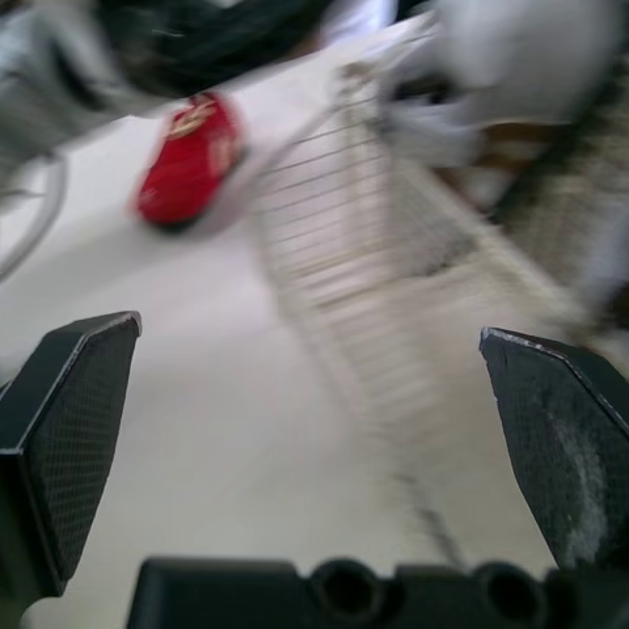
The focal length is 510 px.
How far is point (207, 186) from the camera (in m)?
0.47
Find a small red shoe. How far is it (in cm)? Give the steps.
Position in the image: (201, 151)
Edge pixels: (162, 145), (220, 183)
Size in pixels = √((220 − 162)² + (183 − 145)²) = 69 px
Real size ≈ 6.2 cm
Depth = focal length × real size / size in pixels = 510 × 6.2 / 69 = 45.8 cm
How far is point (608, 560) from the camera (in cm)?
6.4
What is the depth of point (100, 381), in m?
0.08
